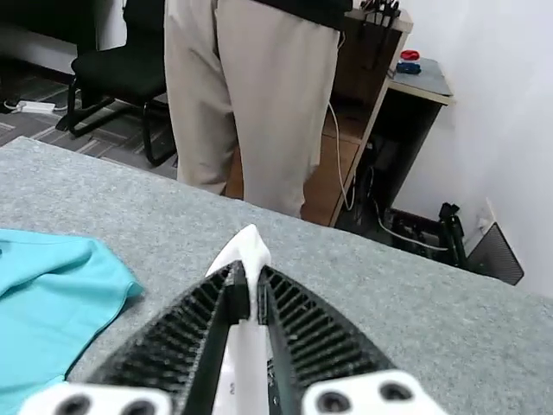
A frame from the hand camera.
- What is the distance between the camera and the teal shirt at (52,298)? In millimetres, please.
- 413mm.
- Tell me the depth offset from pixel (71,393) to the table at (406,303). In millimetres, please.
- 422mm.
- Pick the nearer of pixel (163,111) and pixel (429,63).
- Pixel (429,63).
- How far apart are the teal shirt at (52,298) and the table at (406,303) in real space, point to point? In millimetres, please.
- 409mm.
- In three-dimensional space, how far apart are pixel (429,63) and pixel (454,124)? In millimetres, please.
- 235mm.
